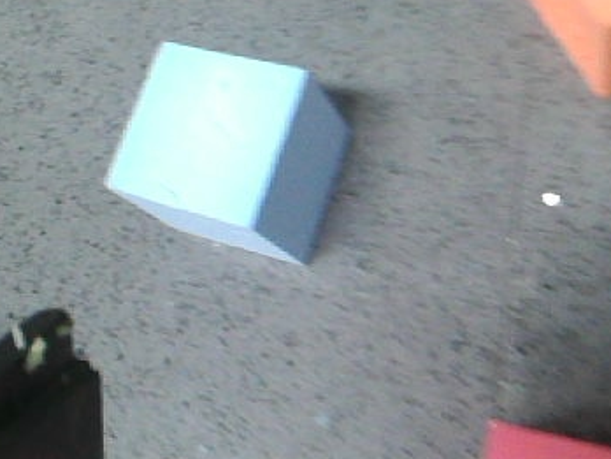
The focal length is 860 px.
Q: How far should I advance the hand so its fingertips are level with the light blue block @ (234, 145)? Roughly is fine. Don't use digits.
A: eighteen centimetres
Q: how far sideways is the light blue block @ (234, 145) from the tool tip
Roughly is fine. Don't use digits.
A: left by four centimetres
